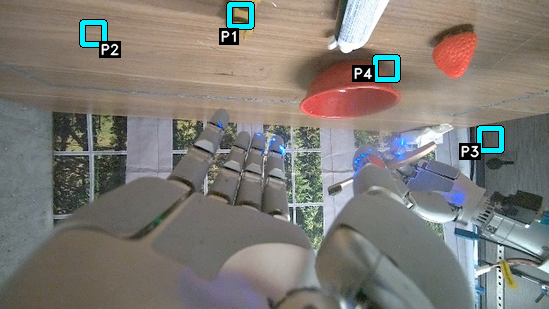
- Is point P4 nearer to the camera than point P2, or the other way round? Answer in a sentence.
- Point P2 is closer.
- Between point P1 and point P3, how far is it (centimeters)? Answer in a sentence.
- I'd say 219.4 centimetres.
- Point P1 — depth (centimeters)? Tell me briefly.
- 20.0 centimetres.
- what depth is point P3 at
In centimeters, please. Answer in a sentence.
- I'd estimate 153.9 centimetres.
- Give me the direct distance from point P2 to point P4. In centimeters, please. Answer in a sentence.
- They're about 42.7 centimetres apart.
